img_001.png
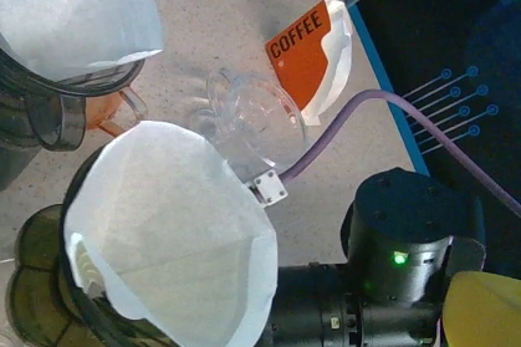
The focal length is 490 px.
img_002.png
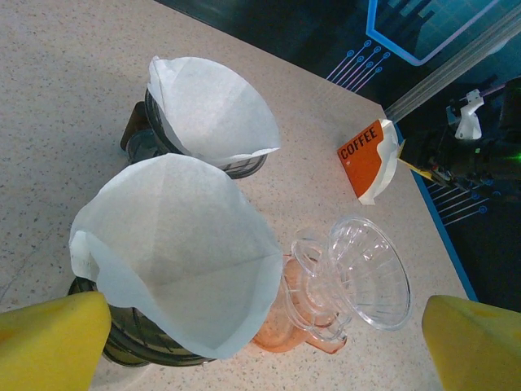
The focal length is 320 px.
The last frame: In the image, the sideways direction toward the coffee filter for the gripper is left.
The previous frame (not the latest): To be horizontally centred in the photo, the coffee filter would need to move right.
